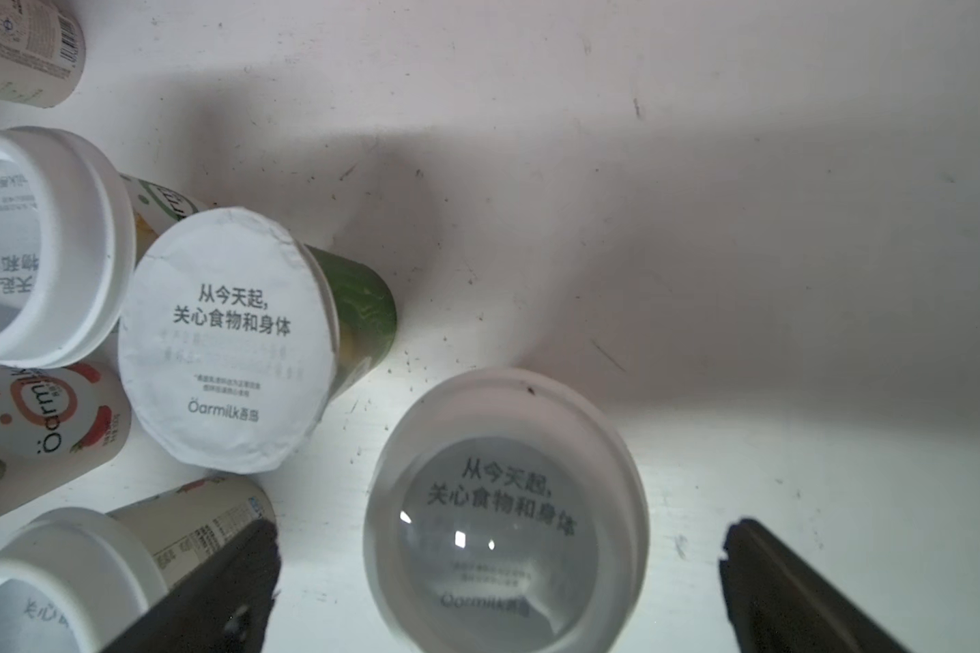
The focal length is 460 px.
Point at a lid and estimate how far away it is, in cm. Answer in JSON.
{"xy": [226, 325], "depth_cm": 13.0}
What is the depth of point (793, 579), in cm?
7.5
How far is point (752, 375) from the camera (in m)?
0.167
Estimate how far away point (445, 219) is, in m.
0.187
